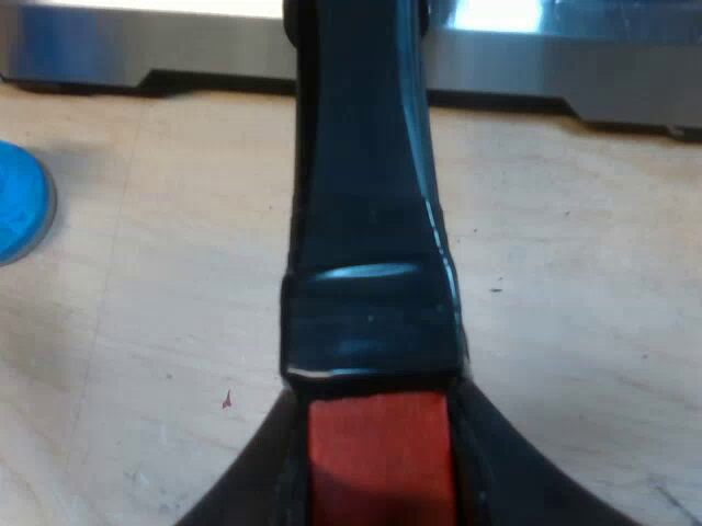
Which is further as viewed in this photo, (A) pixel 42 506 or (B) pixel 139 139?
(B) pixel 139 139

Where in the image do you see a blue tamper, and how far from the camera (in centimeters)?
(17, 213), 25.0 centimeters

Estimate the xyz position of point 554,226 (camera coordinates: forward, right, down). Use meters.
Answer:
(0.250, 0.072, -0.018)

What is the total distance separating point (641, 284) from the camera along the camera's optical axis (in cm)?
24.1

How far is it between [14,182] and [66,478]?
0.361 ft

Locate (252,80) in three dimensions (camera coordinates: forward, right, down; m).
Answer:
(0.258, -0.041, -0.075)

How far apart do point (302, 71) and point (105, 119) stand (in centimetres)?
20.0

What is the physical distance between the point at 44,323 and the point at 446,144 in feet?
0.55

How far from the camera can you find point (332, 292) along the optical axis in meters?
0.09

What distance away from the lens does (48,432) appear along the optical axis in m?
0.24

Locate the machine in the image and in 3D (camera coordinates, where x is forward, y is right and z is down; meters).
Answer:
[548, 55], at (0.221, 0.062, -0.072)

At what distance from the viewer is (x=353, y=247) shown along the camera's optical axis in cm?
9.1

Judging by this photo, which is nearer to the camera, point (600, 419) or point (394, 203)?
point (394, 203)

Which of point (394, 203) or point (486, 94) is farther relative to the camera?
point (486, 94)

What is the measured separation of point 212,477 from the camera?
23.1 centimetres

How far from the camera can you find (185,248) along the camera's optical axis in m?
0.26

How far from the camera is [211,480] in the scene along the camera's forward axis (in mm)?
230

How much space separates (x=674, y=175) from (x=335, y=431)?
212mm

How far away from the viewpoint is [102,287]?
0.836 feet
